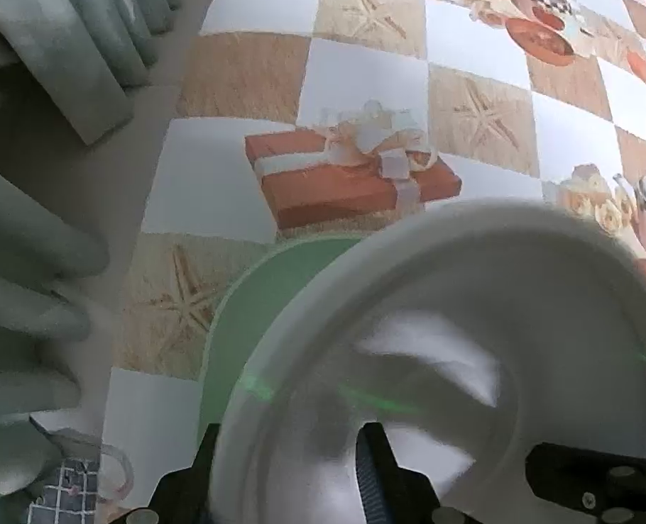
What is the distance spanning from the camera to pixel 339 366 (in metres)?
0.115

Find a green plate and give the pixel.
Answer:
[276, 298]

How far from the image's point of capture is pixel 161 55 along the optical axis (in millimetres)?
854

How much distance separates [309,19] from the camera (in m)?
0.225

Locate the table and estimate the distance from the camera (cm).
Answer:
(482,42), 23.3 cm

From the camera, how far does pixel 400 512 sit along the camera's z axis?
7.7 cm

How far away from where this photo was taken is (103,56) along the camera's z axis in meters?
0.674

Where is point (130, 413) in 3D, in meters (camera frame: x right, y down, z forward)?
(-0.082, 0.063, 0.165)

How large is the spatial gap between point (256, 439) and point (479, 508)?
94mm

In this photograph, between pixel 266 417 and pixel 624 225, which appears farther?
pixel 624 225

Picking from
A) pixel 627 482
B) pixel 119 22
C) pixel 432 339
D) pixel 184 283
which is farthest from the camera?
pixel 119 22

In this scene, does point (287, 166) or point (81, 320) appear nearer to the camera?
point (287, 166)

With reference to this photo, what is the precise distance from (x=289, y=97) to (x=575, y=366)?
0.570ft

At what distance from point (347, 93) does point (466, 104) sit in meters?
0.065

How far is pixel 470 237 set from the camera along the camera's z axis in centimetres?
8.3

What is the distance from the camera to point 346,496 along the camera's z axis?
0.117 m

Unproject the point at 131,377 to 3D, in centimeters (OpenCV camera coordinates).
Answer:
(-8.2, 4.8, 16.9)

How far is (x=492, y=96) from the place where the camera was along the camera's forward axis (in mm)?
223

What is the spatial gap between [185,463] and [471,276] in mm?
135
